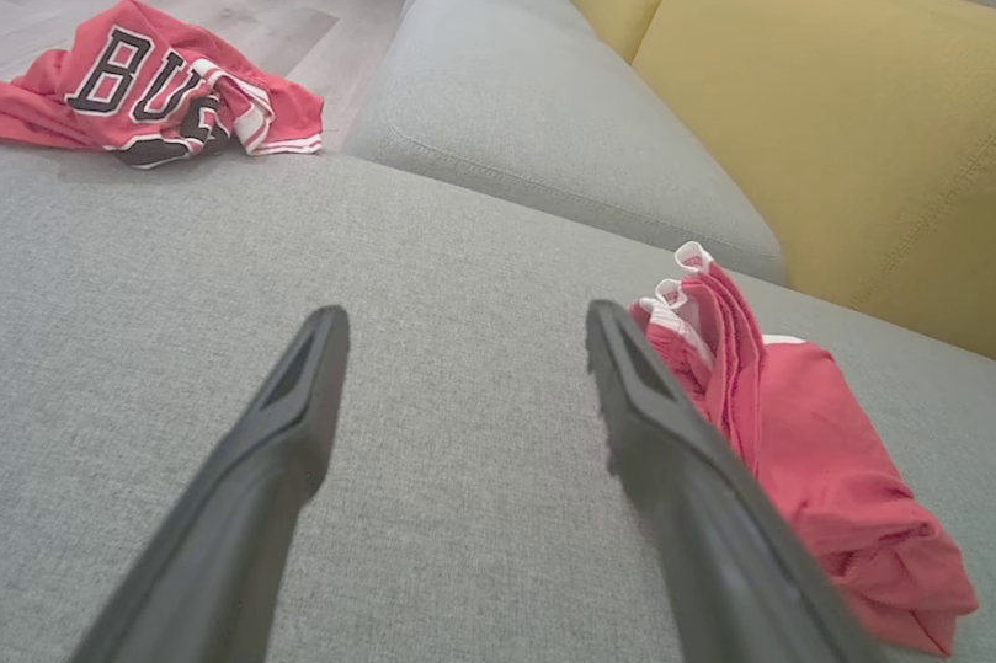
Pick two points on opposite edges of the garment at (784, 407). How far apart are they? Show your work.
Actual span ≈ 18.8 cm
Edge pixels: (684, 276), (954, 632)
Span in the image = √((954 − 684)² + (632 − 276)²) = 447 px
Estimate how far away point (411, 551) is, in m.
0.214
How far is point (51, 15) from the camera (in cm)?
143.9
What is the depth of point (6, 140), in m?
0.347
